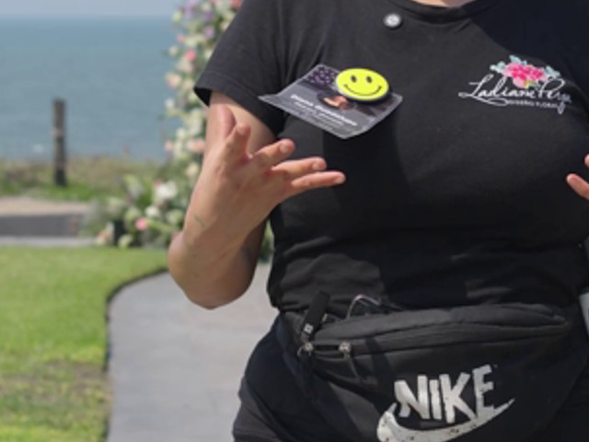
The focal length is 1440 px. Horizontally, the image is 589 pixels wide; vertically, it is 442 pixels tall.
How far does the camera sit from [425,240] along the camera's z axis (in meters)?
2.11

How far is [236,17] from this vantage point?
2281 mm

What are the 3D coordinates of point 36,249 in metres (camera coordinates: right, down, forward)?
(-1.75, 0.19, 9.73)

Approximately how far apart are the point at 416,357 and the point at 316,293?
0.20 metres

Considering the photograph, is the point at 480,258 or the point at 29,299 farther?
the point at 29,299

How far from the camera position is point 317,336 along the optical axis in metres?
2.10

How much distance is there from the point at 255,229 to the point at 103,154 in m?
25.4

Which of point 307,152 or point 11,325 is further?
point 11,325

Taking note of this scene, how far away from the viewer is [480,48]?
218cm

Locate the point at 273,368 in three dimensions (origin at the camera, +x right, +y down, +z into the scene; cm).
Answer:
(-3, 23, 220)

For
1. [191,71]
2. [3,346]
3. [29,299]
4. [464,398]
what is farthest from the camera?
[191,71]

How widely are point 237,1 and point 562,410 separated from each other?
7779 millimetres

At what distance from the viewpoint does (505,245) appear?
2.12 meters

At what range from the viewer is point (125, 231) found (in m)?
10.3

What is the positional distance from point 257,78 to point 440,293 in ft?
1.38

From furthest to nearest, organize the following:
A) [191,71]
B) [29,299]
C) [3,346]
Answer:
1. [191,71]
2. [29,299]
3. [3,346]

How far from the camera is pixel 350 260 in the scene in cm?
212

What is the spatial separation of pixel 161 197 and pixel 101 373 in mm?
3920

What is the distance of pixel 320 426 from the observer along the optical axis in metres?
2.13

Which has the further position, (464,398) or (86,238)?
(86,238)

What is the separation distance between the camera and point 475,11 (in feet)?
7.22

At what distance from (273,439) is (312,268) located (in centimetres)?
26

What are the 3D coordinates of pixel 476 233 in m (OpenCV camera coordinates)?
(0.27, 0.02, 2.11)
